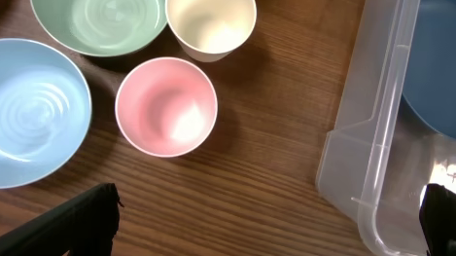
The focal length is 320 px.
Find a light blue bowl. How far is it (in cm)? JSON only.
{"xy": [25, 102], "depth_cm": 29.2}
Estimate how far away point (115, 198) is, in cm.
9.6
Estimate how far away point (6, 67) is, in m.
0.281
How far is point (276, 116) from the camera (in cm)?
35.0
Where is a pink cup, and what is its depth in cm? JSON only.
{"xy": [166, 99], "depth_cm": 31.6}
